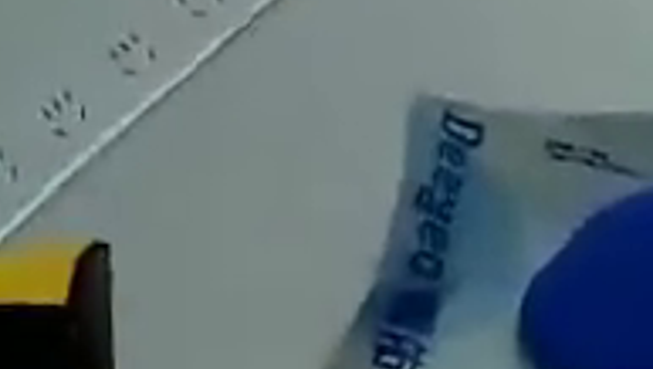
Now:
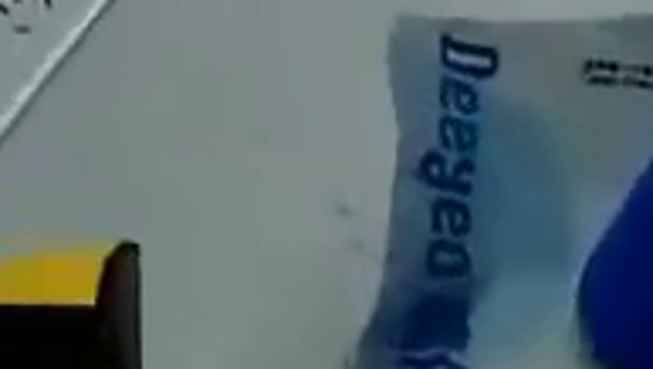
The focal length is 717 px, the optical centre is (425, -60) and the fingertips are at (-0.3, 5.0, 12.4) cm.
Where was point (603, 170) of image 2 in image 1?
[552, 220]
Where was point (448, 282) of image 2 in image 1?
[425, 283]
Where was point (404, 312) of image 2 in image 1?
[389, 299]
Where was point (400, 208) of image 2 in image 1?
[397, 225]
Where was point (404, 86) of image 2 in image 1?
[413, 141]
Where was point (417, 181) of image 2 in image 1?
[412, 208]
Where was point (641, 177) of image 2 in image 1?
[579, 230]
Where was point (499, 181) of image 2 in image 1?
[472, 217]
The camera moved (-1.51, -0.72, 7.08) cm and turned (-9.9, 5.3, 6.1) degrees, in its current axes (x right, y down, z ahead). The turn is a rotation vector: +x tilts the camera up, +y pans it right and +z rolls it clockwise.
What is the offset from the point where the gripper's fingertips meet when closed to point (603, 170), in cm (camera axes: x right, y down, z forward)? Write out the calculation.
Match in image 1: (552, 220)
Lens distortion: noticeable, but triangulation still works here
With the camera's turn undone = (552, 220) rotated by (9.9, -5.3, -6.1) degrees = (501, 72)
Parallax in x = 501 - 603 = -102 px
Pixels from centre = 501 - 425 = 76 px
Depth = (focal length * move right - pixels from centre * move ahead) / parallax = (717 * (-1.51) - 76 * 7.08) / (-102) = (-1082.67 - 538.08) / (-102) = -1620.75 / (-102) = 15.9 cm
Right of the camera ≈ 4.2 cm
Down from the camera ≈ 5.4 cm
Offset = (right, down, depth) - fingertips = (4.2, 5.4, 15.9) - (-0.3, 5.0, 12.4) = (4.5, 0.4, 3.5) cm
Would the fingertips close on that exact spot? no
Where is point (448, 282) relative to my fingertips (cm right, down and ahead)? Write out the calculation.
Match in image 1: (425, 283)
Lens distortion: noticeable, but triangulation still works here
With the camera's turn undone = (425, 283) rotated by (9.9, -5.3, -6.1) degrees = (389, 143)
Parallax in y = 143 - 282 = -139 px
Pixels from centre = 143 - (-60) = 203 px
Depth = (focal length * move down - pixels from centre * move ahead) / parallax = (717 * (-0.72) - 203 * 7.08) / (-139) = (-516.24 - 1437.24) / (-139) = -1953.48 / (-139) = 14.1 cm
Right of the camera ≈ 0.5 cm
Down from the camera ≈ 7.3 cm
Offset = (right, down, depth) - fingertips = (0.5, 7.3, 14.1) - (-0.3, 5.0, 12.4) = (0.8, 2.3, 1.7) cm
Would the fingertips close on that exact spot? no
